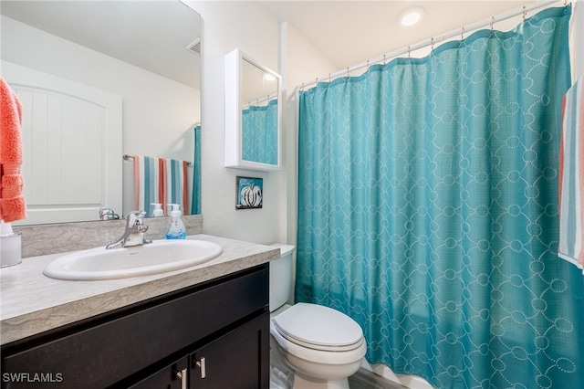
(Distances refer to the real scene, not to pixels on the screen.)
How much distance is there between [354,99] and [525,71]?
2.60 feet

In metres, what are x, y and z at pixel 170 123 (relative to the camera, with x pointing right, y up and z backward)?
(-0.57, 0.33, -1.10)

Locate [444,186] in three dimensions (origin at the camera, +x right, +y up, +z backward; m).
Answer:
(0.77, 0.04, -1.20)

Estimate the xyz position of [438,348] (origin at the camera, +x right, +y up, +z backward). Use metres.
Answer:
(0.75, -0.79, -1.21)

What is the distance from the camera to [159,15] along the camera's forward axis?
1.09m

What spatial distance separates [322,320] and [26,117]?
1.41 meters

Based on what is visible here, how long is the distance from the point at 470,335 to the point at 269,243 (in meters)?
1.18

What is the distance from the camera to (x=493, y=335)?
1111 mm

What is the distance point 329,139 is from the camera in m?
1.61

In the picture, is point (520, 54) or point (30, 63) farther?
point (520, 54)

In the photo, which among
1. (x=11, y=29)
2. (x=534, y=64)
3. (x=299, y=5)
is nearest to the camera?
(x=11, y=29)

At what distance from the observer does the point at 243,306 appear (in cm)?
77

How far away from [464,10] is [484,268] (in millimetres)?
1705

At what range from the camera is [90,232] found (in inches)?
33.6

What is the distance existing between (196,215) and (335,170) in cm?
91

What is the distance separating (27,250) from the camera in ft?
2.41

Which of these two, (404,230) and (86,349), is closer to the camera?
(86,349)

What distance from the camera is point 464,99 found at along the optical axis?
1155 millimetres

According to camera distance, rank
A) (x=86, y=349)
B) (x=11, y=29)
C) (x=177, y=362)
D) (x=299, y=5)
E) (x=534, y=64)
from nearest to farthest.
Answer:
(x=86, y=349) → (x=177, y=362) → (x=11, y=29) → (x=534, y=64) → (x=299, y=5)

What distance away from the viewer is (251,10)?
1.51 meters

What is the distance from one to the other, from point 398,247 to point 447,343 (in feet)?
1.69

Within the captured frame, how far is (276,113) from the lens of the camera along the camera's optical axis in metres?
1.52
